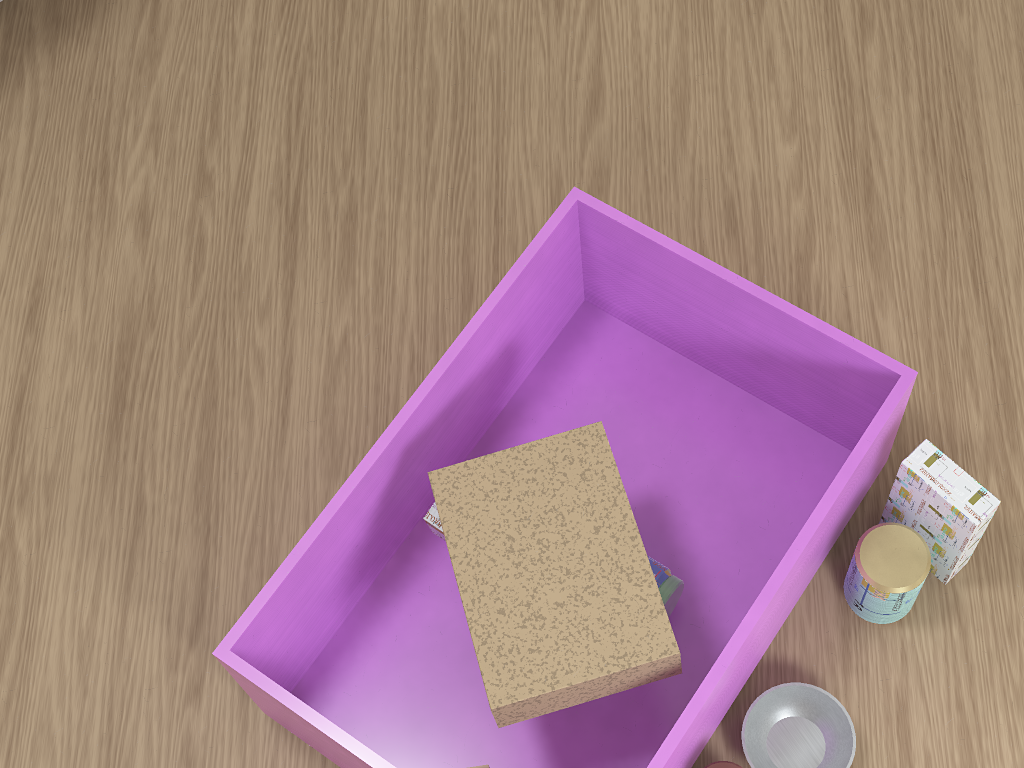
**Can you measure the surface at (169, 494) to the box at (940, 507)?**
~0.83 m

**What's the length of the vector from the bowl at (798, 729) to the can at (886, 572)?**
~0.19 m

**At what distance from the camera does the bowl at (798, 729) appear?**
~1.60 m

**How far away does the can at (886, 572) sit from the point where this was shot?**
~1.56 m

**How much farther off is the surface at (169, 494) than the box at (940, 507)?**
~0.24 m

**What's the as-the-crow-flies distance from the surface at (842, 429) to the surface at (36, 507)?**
~0.90 m

